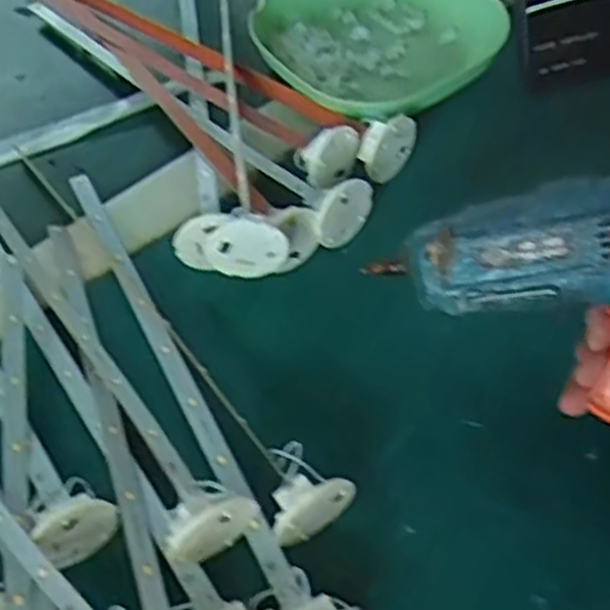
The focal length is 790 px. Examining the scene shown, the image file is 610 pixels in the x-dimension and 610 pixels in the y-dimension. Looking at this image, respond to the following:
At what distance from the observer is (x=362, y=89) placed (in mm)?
497

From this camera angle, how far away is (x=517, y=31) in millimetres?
473

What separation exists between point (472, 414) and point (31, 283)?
0.233 meters

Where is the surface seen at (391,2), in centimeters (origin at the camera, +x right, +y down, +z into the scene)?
(5.9, -20.7, 54.0)

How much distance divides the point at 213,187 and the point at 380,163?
0.307ft

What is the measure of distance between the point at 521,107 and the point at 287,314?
21.3 centimetres

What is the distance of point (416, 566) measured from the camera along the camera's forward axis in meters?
0.341

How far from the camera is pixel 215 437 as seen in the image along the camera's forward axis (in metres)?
0.360

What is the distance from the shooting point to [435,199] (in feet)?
1.745

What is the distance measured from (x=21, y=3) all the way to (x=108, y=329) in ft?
0.994

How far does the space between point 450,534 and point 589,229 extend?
5.61 inches

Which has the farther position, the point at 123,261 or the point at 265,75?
the point at 265,75

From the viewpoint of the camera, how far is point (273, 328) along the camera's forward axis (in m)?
0.413

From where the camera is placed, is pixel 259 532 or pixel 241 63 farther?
pixel 241 63

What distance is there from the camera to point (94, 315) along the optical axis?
403mm

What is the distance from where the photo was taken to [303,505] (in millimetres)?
316

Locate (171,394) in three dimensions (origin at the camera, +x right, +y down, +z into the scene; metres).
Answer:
(-0.063, 0.042, 0.376)

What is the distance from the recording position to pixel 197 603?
31.9 cm

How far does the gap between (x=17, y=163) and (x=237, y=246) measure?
0.173 meters

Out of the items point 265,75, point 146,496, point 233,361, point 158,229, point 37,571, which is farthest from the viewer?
point 265,75

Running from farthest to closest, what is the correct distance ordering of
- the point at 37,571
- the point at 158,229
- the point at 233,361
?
the point at 158,229
the point at 233,361
the point at 37,571

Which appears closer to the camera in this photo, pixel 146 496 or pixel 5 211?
pixel 146 496

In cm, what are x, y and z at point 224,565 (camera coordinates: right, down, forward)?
(-3.3, 10.7, 32.7)
